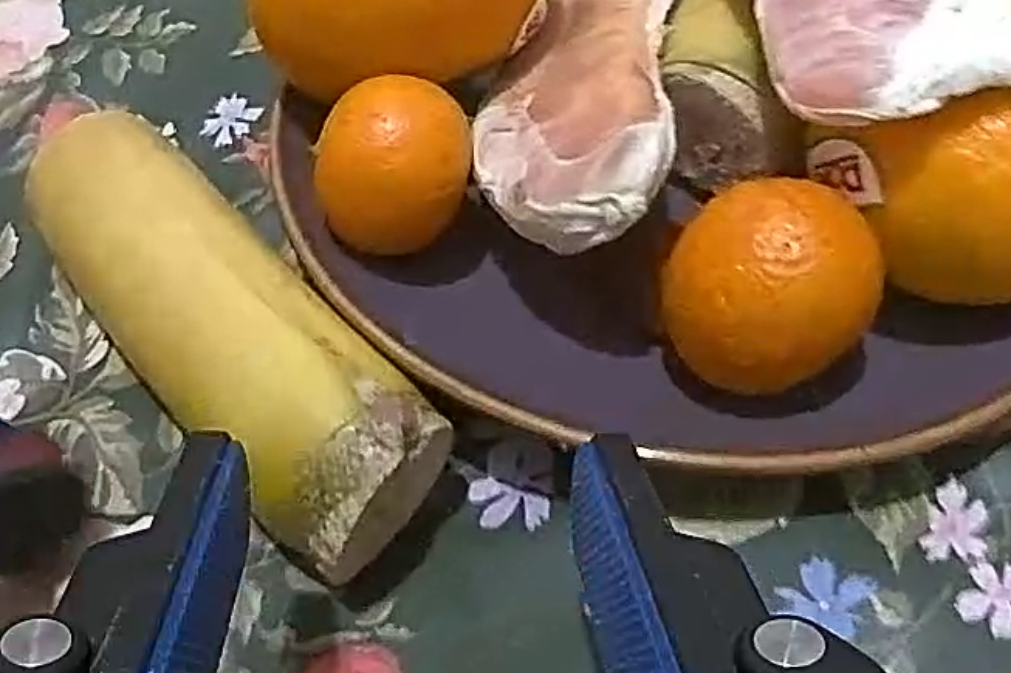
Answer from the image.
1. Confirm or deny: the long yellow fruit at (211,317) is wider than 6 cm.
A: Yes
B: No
B
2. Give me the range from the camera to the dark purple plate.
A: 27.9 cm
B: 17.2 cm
B
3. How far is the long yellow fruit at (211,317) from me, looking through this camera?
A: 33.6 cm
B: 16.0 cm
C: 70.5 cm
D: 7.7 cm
B
